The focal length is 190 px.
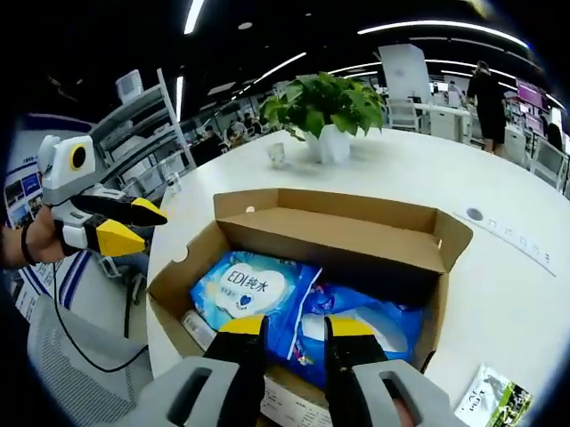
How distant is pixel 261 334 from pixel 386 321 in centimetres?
10.7

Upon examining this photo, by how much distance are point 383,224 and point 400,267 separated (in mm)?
152

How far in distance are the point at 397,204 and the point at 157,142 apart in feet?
8.430

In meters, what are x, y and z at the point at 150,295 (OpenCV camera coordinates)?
(-0.184, 0.086, 0.181)

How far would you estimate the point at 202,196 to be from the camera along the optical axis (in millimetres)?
670

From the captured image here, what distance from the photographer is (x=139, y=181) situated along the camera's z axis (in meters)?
1.538

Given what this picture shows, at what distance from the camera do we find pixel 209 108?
4755mm

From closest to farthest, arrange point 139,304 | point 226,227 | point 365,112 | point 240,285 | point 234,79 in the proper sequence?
point 240,285 < point 226,227 < point 365,112 < point 139,304 < point 234,79

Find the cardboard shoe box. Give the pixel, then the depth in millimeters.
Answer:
(329, 233), 208 millimeters

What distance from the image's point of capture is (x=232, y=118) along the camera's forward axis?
5.136 metres

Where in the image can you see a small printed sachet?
(490, 398)

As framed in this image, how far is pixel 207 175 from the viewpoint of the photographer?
0.946 m

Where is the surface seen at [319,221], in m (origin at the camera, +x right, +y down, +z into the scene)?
(0.036, -0.010, 0.263)

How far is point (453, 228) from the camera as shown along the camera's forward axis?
0.129 meters

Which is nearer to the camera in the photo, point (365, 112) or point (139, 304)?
point (365, 112)

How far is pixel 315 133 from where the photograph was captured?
41.5cm

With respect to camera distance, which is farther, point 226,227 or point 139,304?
point 139,304

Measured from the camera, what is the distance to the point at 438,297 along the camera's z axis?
0.095 m

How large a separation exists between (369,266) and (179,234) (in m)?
0.509
